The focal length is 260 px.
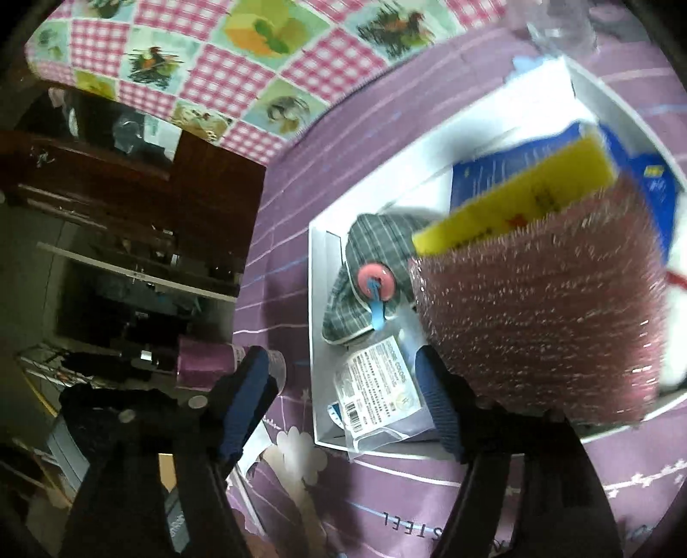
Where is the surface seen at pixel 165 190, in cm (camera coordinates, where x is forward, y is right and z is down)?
(65.0, -53.9, -28.6)

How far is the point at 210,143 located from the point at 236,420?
0.57m

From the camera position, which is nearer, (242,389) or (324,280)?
(242,389)

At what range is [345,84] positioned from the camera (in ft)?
1.03

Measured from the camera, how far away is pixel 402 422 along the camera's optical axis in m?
0.13

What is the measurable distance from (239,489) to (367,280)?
1.476 feet

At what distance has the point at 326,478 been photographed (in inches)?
7.93

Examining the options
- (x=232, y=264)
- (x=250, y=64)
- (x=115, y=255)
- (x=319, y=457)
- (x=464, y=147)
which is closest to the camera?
(x=464, y=147)

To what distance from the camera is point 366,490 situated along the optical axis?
6.52 inches

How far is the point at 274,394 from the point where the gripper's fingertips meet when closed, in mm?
48

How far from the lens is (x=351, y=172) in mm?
291

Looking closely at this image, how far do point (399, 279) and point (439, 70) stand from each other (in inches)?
10.18

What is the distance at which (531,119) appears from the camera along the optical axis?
126 millimetres

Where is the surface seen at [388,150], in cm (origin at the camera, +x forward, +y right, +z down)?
(24.9, 5.1, -13.9)

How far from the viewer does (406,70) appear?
25.3 centimetres

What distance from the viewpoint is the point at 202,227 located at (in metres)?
0.93

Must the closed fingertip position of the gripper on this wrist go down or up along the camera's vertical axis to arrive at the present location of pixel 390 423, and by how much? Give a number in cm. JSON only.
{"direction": "down", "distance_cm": 4.4}

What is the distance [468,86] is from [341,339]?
260 mm

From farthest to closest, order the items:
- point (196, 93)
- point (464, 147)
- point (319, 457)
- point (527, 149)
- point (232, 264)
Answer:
point (232, 264) → point (196, 93) → point (319, 457) → point (464, 147) → point (527, 149)

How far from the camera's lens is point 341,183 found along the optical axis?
303mm

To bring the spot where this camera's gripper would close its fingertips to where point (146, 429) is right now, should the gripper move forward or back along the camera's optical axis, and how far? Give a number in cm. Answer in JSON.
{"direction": "back", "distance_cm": 7.1}

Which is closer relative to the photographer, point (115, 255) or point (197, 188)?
point (197, 188)

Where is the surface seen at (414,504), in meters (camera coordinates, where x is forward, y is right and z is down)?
(0.132, 0.052, 0.156)

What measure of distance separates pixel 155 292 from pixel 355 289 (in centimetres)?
357.5

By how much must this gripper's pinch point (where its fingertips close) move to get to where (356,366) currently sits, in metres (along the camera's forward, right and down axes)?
(0.037, 0.009, 0.018)

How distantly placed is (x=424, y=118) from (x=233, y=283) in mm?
2389

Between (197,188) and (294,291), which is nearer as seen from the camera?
(294,291)
